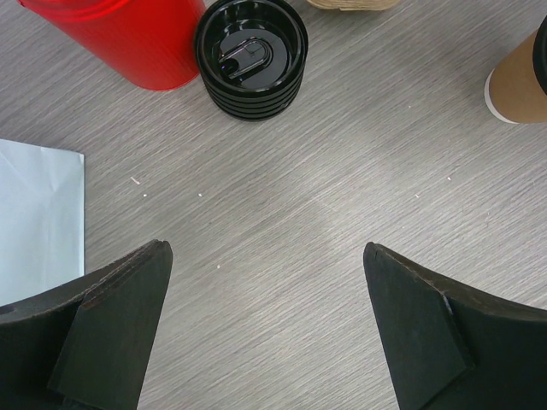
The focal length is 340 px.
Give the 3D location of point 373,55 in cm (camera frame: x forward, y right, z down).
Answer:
(31.9, 9.4, -14.5)

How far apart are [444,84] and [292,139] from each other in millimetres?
153

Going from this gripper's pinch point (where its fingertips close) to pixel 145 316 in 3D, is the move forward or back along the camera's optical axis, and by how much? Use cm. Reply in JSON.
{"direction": "back", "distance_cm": 3.1}

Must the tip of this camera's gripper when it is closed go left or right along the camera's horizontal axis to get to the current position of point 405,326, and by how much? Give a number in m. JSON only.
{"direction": "right", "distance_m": 0.044}

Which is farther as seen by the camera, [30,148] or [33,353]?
[30,148]

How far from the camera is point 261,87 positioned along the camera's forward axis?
25.7 centimetres

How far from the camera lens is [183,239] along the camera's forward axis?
1.089 ft

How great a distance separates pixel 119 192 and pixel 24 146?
3.61 inches

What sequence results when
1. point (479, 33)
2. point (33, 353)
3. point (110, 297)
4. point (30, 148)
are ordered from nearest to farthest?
point (33, 353) < point (110, 297) < point (30, 148) < point (479, 33)

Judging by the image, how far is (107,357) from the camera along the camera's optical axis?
91mm

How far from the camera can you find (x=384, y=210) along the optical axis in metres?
0.322

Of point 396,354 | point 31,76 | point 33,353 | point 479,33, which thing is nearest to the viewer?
point 33,353

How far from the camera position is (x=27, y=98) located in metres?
0.336

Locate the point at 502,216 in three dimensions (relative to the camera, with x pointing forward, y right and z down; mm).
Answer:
(317, 217, 9)

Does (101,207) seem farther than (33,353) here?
Yes

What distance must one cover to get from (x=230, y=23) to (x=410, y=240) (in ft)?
0.828

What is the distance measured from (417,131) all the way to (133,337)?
0.301 meters

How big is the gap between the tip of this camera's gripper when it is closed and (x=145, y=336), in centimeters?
5.9

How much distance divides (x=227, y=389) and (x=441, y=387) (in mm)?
300

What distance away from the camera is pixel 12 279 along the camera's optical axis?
0.803 ft

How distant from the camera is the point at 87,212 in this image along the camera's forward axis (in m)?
0.335

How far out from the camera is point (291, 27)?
0.263 meters

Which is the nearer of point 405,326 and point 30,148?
point 405,326

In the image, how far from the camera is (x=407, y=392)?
0.104 m

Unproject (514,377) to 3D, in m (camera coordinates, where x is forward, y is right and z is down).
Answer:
(0.061, 0.044, 0.031)

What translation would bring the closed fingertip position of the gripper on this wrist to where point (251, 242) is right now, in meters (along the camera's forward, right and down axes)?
(0.179, -0.019, 0.016)

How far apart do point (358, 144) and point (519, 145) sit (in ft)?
0.497
